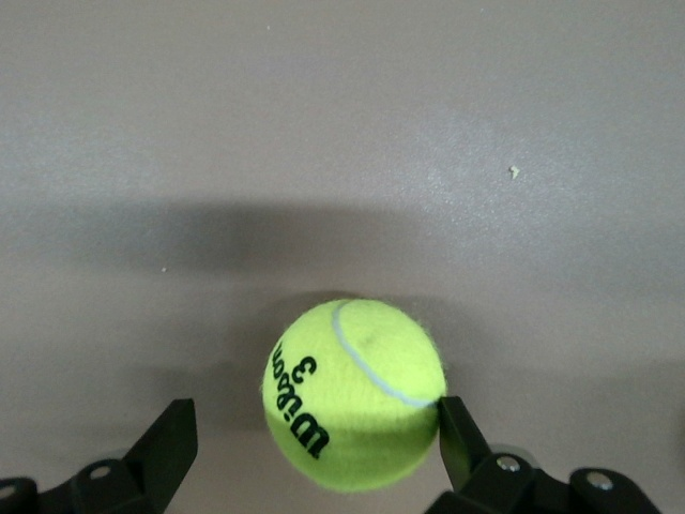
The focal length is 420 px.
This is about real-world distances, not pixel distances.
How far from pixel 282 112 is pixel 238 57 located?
0.029 m

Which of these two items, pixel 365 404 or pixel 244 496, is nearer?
pixel 365 404

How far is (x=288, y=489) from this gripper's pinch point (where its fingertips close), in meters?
0.055

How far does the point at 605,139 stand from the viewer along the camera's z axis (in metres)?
0.167

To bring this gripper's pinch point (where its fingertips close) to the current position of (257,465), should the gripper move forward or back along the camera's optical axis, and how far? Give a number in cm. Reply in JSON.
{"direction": "forward", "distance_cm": 2.5}

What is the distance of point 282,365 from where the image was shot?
142mm

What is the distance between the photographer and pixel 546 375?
17.7 centimetres

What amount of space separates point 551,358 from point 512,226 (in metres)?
0.059

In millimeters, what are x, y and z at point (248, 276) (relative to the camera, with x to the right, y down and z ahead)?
(-42, 8, 180)

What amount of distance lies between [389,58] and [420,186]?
0.054 m

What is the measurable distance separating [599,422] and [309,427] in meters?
0.131

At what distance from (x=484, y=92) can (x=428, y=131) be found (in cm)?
2.7

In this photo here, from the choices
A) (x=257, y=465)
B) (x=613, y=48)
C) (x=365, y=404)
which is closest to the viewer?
(x=365, y=404)

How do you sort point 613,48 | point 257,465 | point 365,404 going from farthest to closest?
point 257,465
point 613,48
point 365,404

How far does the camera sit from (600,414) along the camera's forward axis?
0.583 feet

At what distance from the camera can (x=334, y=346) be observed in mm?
139

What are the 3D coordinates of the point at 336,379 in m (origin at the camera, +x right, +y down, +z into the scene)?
(-0.003, 0.039, 0.134)

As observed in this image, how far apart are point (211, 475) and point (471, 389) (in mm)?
125

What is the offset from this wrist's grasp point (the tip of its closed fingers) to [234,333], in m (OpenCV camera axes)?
(-0.038, -0.027, 0.019)

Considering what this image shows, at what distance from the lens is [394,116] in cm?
17.1

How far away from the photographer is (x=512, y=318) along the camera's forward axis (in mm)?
176

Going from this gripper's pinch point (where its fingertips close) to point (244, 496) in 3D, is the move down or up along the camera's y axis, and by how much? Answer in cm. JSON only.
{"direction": "down", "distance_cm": 5.0}

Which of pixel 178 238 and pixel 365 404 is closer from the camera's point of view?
pixel 365 404

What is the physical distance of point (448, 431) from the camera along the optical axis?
0.445ft

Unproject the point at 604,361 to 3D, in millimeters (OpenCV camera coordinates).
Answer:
(111, 44, 176)

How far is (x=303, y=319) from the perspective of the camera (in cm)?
15.3
